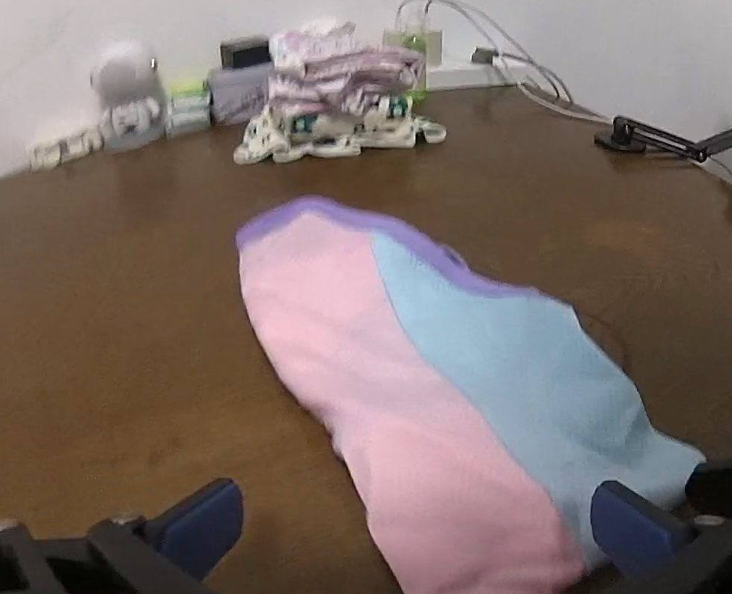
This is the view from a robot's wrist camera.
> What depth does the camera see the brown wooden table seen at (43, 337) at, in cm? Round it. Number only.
33
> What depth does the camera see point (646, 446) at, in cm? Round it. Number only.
21
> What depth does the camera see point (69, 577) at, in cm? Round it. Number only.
8
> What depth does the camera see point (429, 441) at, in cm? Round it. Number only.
21
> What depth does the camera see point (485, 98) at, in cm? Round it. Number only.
70
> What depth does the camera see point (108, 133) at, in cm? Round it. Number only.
64
